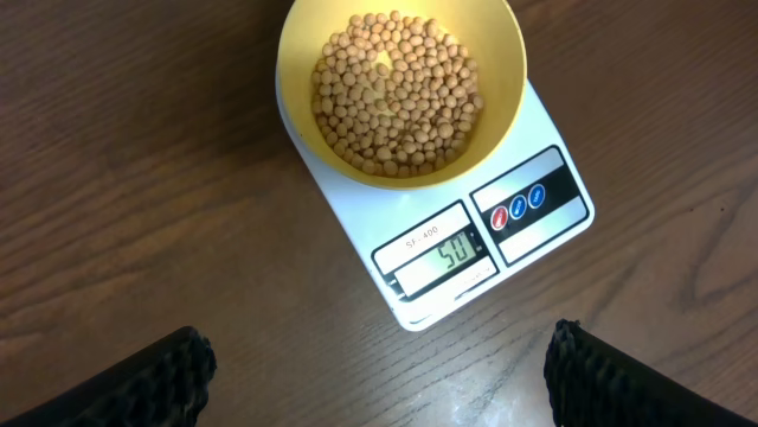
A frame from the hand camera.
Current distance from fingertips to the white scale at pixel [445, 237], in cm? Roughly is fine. 16 cm
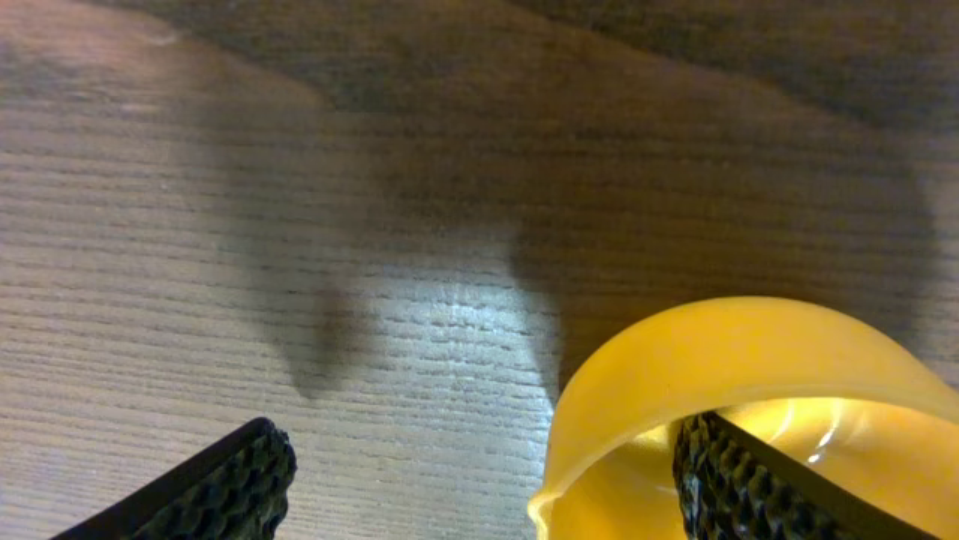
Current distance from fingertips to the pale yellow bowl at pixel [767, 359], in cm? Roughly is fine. 5 cm
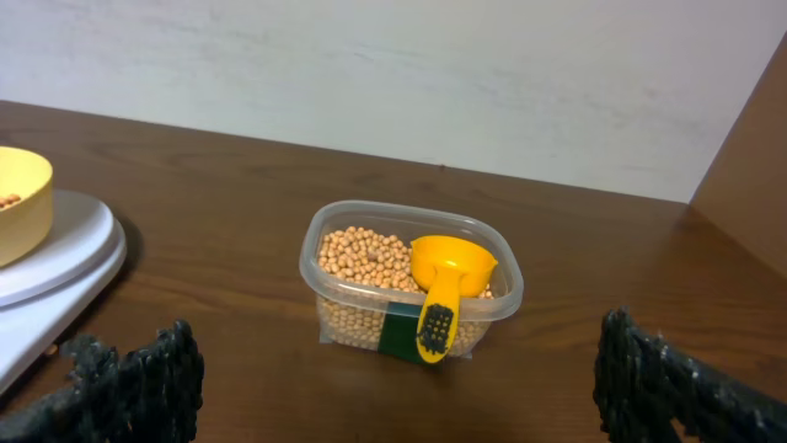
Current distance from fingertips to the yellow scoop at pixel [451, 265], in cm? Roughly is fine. 21 cm
